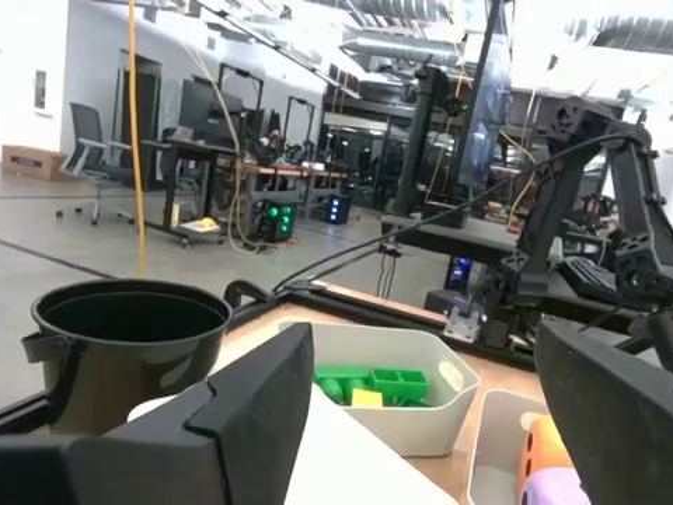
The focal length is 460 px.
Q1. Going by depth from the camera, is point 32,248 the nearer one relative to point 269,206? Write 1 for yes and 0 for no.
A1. 1

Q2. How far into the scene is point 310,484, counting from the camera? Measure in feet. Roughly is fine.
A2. 1 foot.

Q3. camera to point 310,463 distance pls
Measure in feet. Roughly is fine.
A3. 1 foot.

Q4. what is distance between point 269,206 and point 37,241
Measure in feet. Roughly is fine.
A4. 7 feet.

